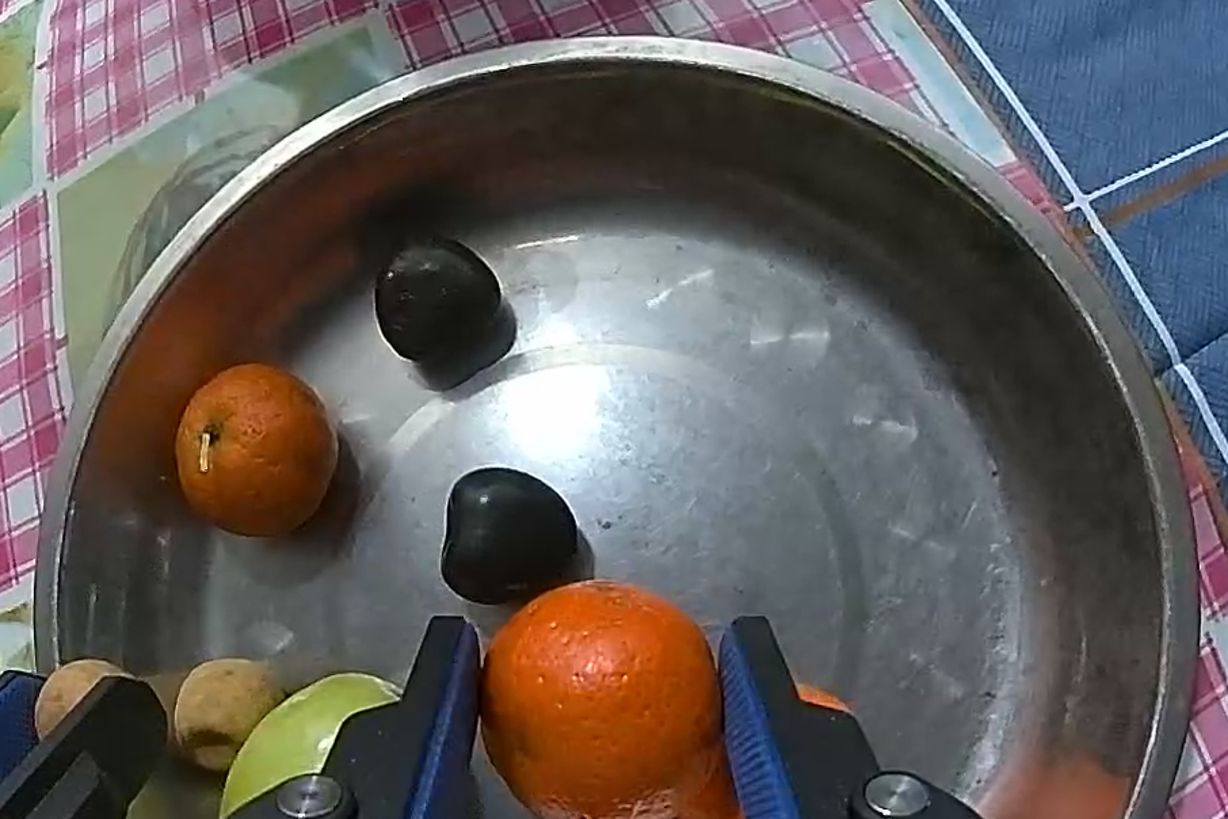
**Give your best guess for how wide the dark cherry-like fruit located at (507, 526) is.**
About 2.5 centimeters.

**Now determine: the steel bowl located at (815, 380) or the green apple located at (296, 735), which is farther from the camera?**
Probably the steel bowl.

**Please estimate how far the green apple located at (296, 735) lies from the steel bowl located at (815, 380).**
About 12.6 centimeters.

